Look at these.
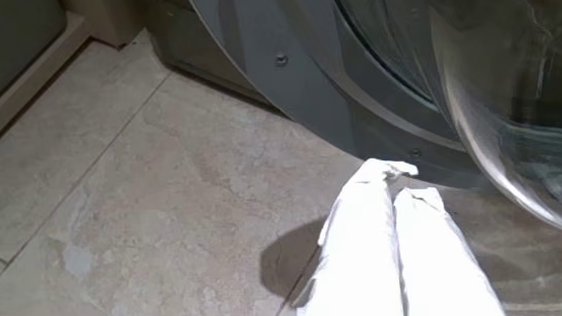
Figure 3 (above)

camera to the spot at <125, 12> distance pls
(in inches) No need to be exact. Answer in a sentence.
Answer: The spot at <125, 12> is at a depth of 42 inches.
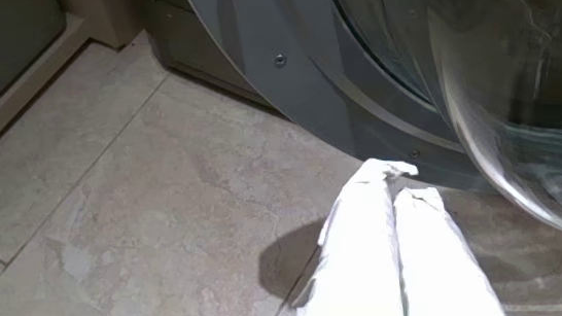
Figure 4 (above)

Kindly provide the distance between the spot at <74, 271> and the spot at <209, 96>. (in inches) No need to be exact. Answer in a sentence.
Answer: Between the spot at <74, 271> and the spot at <209, 96>, the distance is 13 inches.
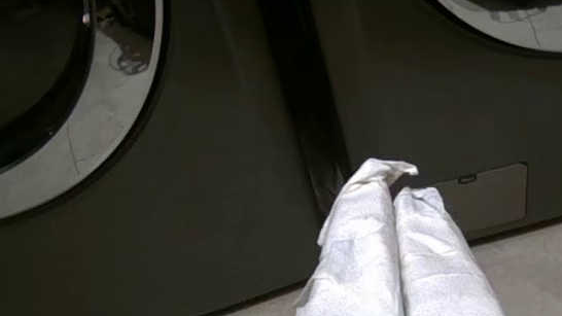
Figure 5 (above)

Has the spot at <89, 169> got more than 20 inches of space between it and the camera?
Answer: yes
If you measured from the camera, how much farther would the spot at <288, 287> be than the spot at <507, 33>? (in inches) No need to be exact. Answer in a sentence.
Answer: Along the optical axis, the spot at <288, 287> lies beyond the spot at <507, 33> by 10 inches.
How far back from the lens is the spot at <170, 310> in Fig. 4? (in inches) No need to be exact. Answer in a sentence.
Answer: Judging by eye, the spot at <170, 310> in Fig. 4 is 33 inches from the camera.
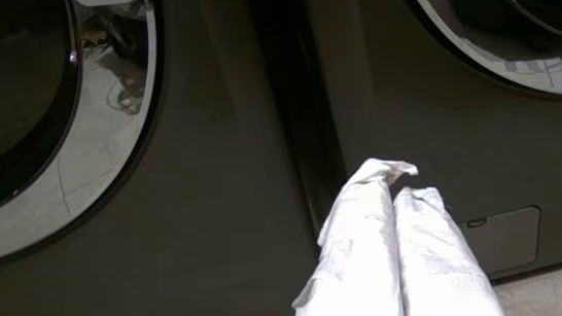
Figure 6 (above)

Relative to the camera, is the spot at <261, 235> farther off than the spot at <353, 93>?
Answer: yes
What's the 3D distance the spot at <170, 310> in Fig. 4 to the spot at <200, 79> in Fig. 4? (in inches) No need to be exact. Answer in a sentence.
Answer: The spot at <200, 79> in Fig. 4 lies at a distance from the spot at <170, 310> in Fig. 4 of about 15 inches.
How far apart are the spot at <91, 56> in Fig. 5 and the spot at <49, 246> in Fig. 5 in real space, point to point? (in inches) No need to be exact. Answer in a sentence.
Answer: The distance separating the spot at <91, 56> in Fig. 5 and the spot at <49, 246> in Fig. 5 is roughly 11 inches.
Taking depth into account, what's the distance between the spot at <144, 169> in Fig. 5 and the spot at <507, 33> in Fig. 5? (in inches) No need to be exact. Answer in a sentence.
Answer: distance from the spot at <144, 169> in Fig. 5 to the spot at <507, 33> in Fig. 5 is roughly 18 inches
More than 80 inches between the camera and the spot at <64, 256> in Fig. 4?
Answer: no
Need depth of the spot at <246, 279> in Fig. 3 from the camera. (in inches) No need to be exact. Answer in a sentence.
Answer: The spot at <246, 279> in Fig. 3 is at a depth of 34 inches.
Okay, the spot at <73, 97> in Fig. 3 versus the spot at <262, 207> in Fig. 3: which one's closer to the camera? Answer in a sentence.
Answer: Of the spot at <262, 207> in Fig. 3 and the spot at <73, 97> in Fig. 3, the one nearer the lens is the spot at <262, 207> in Fig. 3.
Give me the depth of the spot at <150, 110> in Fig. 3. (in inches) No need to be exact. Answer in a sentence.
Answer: The z-distance from the camera to the spot at <150, 110> in Fig. 3 is 41 inches.
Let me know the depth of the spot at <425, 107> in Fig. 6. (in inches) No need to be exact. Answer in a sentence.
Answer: The distance between the lens and the spot at <425, 107> in Fig. 6 is 29 inches.
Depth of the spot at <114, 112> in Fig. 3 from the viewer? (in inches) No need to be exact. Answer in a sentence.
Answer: Looking through the camera, the spot at <114, 112> in Fig. 3 is about 41 inches away.
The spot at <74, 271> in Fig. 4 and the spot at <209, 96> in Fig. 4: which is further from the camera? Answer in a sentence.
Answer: Depth comparison of the spot at <74, 271> in Fig. 4 and the spot at <209, 96> in Fig. 4: the farther is the spot at <209, 96> in Fig. 4.
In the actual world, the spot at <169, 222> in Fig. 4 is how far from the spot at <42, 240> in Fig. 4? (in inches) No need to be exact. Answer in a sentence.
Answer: The distance of the spot at <169, 222> in Fig. 4 from the spot at <42, 240> in Fig. 4 is about 7 inches.
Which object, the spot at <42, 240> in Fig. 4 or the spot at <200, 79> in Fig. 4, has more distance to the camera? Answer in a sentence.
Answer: Comparing the spot at <42, 240> in Fig. 4 with the spot at <200, 79> in Fig. 4, the object at greater depth is the spot at <200, 79> in Fig. 4.
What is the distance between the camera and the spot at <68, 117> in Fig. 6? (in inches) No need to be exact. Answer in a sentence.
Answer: In camera coordinates, the spot at <68, 117> in Fig. 6 has a depth of 26 inches.
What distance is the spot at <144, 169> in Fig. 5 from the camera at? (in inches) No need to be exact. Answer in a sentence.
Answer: In camera coordinates, the spot at <144, 169> in Fig. 5 has a depth of 32 inches.
